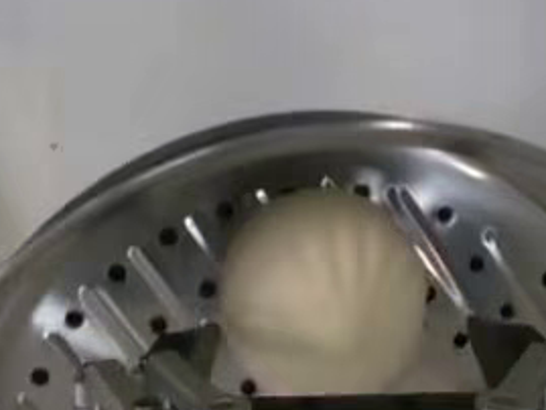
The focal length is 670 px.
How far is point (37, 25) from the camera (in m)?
0.367
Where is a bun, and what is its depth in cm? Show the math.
Location: (321, 295)
Edges: (220, 292), (427, 292)
Span in pixels = 427 - 220 = 207 px
Actual span: about 7.2 cm
Distance = focal length * actual span / span in pixels = 670 * 7.2 / 207 = 23.3 cm
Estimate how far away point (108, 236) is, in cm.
23.9
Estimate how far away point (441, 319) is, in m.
0.270
